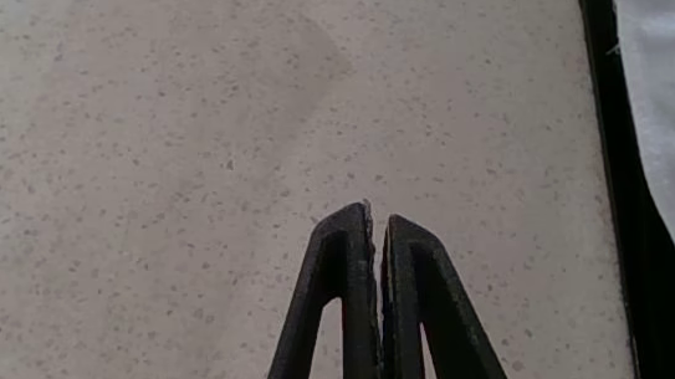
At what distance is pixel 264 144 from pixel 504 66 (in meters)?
0.135

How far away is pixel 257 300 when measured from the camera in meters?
0.335

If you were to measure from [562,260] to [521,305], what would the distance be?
0.104 feet

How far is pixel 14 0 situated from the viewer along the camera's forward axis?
1.443 ft

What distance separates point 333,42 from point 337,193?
0.100 meters

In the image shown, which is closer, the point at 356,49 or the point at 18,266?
the point at 18,266

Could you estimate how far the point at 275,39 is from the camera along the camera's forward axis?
434 mm

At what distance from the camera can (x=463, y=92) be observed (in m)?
0.418

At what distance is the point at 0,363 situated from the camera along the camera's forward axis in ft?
1.019

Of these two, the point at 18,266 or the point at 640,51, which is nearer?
the point at 18,266

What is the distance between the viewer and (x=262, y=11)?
446 mm

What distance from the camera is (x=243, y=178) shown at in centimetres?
37.4

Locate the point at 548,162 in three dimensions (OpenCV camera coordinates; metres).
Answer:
(0.100, -0.012, 0.393)

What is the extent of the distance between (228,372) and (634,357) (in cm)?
16.5

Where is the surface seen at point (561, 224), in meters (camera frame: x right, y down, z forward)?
(0.100, 0.016, 0.370)

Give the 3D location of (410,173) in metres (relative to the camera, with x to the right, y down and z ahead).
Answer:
(0.034, -0.007, 0.383)

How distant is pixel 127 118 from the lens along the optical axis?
1.289 feet

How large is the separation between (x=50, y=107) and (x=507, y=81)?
0.754 ft

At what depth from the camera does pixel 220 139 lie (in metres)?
0.389

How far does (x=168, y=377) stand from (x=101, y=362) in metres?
0.028
